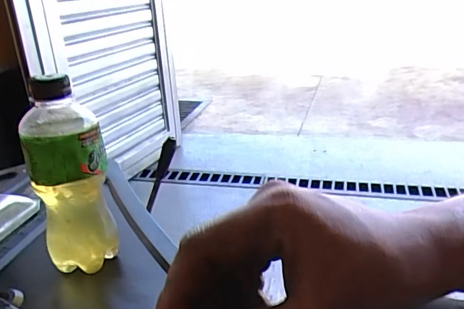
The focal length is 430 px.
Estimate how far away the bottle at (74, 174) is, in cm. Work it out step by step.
Endpoints: (46, 75), (92, 273)
Physical size: about 16.9 cm
Size in the image = sqrt((92 - 46)^2 + (273 - 75)^2) = 203 px
Distance from the camera = focal length * physical size / size in the image = 430 * 16.9 / 203 = 35.8 cm
